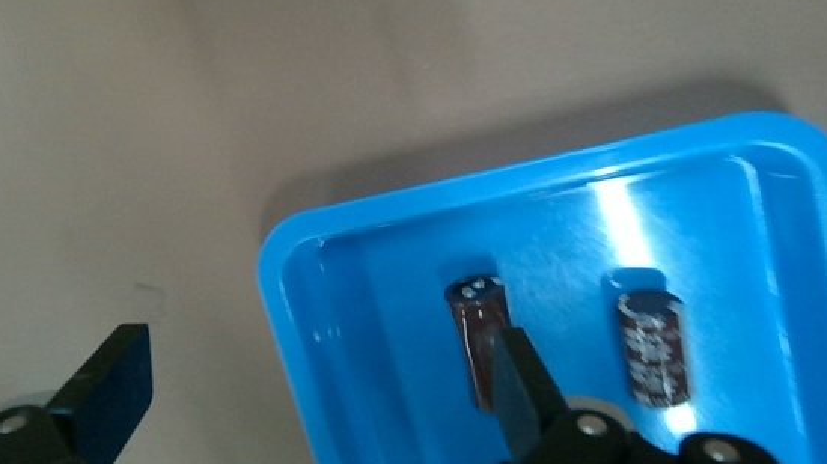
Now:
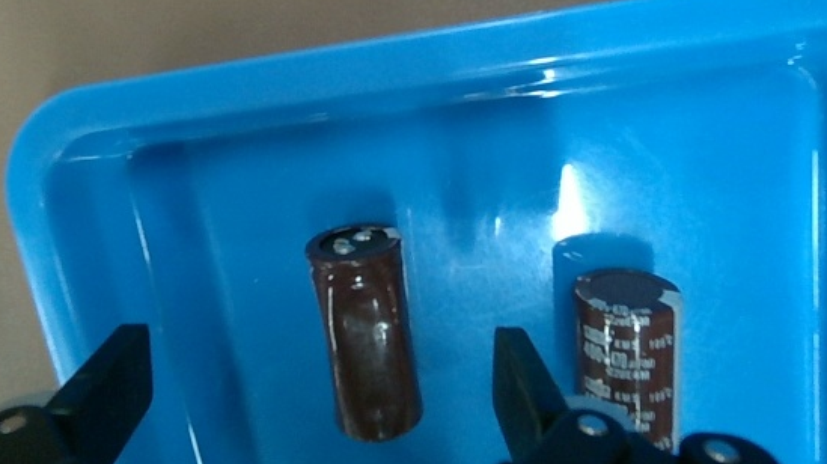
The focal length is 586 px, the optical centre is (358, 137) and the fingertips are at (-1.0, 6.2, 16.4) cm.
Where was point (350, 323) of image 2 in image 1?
[478, 340]
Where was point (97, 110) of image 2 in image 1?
[311, 226]
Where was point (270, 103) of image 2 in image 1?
[418, 215]
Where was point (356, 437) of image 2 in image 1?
[487, 412]
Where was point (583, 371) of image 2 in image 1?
[628, 357]
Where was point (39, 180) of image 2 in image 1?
[279, 270]
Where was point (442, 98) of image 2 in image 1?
[518, 196]
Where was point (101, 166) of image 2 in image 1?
[308, 255]
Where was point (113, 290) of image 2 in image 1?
[319, 330]
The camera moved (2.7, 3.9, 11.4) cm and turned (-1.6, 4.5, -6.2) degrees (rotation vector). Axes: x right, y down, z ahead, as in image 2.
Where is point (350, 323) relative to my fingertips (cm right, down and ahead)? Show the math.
Same point in image 1: (478, 340)
Lens distortion: small
Corrected for the turn = (478, 340) rotated by (1.6, -4.5, 6.2) degrees = (409, 329)
Shift in x = 409 - 350 = 59 px
Pixels from centre = 409 - 358 = 51 px
Depth = (focal length * move right - pixels from centre * move ahead) / shift = (586 * 2.7 - 51 * 11.4) / 59 = (1582.2 - 581.4) / 59 = 1000.8 / 59 = 17.0 cm
Right of the camera = (x - centre x) * depth / focal length = (350 - 358) * 17.0 / 586 = -0.2 cm
Down from the camera = (y - centre y) * depth / focal length = (323 - 137) * 17.0 / 586 = 5.4 cm
From the fingertips = (right, down, depth) - fingertips = (-0.2, 5.4, 17.0) - (-1.0, 6.2, 16.4) = (0.8, -0.8, 0.6) cm
Would closing now pinch that exact spot? maybe
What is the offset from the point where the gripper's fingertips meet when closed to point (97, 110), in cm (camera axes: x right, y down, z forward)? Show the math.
Same point in image 1: (311, 226)
Lens distortion: small
Corrected for the turn = (311, 226) rotated by (1.6, -4.5, 6.2) degrees = (256, 202)
Shift in x = 256 - 97 = 159 px
Pixels from centre = 256 - 358 = -102 px
Depth = (focal length * move right - pixels from centre * move ahead) / shift = (586 * 2.7 - (-102) * 11.4) / 159 = (1582.2 - (-1162.8)) / 159 = 2745 / 159 = 17.3 cm
Right of the camera = (x - centre x) * depth / focal length = (97 - 358) * 17.3 / 586 = -7.7 cm
Down from the camera = (y - centre y) * depth / focal length = (110 - 137) * 17.3 / 586 = -0.8 cm
From the fingertips = (right, down, depth) - fingertips = (-7.7, -0.8, 17.3) - (-1.0, 6.2, 16.4) = (-6.7, -7.0, 0.9) cm
Would closing now pinch that exact spot? no
